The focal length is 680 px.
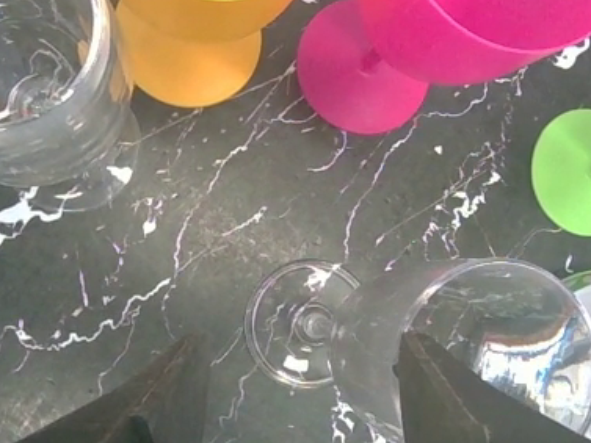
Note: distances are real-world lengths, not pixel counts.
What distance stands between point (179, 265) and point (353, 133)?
0.12 m

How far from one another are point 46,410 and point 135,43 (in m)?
0.19

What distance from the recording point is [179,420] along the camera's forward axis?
11.4cm

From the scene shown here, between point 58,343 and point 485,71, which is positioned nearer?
point 485,71

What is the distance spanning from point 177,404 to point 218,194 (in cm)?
24.6

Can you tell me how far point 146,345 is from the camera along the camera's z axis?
34.4 cm

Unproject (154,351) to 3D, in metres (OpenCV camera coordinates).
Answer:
(-0.072, 0.066, 0.344)

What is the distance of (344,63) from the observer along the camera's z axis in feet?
1.21

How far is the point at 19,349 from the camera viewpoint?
1.089ft

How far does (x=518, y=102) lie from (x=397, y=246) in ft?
0.36

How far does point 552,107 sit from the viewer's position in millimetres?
396

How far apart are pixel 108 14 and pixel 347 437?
0.26 meters

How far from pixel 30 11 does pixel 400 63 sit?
132 millimetres

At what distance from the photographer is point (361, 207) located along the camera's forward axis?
370mm

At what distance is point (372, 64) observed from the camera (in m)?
0.37

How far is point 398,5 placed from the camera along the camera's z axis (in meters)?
0.23

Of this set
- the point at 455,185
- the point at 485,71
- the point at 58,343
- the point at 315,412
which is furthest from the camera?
the point at 455,185

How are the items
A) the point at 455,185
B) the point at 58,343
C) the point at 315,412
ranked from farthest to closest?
the point at 455,185 > the point at 315,412 > the point at 58,343

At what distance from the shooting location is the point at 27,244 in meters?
0.34

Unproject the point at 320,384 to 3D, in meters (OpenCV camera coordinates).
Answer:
(0.014, 0.087, 0.360)

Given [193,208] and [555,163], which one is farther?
[555,163]

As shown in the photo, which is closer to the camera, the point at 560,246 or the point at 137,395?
the point at 137,395

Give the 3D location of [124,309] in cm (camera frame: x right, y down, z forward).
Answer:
(-8.6, 4.4, 34.3)
